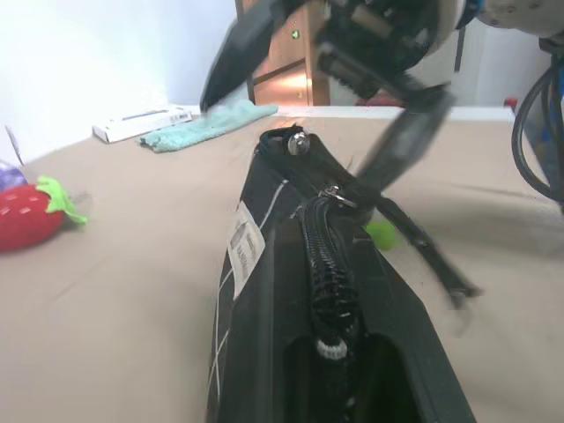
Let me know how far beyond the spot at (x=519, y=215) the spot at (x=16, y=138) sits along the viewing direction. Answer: 26.9 cm.
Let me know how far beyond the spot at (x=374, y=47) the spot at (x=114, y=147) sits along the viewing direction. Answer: 47.5 cm.
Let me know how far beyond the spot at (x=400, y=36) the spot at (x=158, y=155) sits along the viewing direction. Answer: 41.3 cm.
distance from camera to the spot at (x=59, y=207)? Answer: 35.0 cm.
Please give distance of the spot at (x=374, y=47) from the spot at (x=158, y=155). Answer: 47.6 cm.
